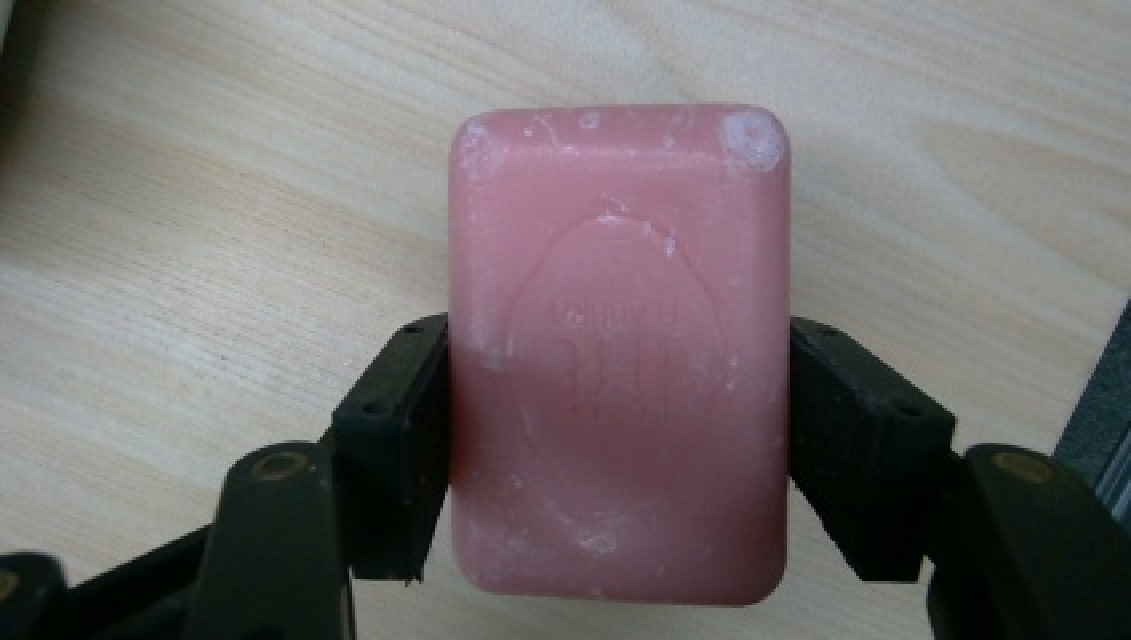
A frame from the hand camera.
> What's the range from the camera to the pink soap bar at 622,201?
8.0 cm.
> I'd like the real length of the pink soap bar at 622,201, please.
7.1 cm.
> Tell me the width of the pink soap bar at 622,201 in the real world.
4.8 cm.
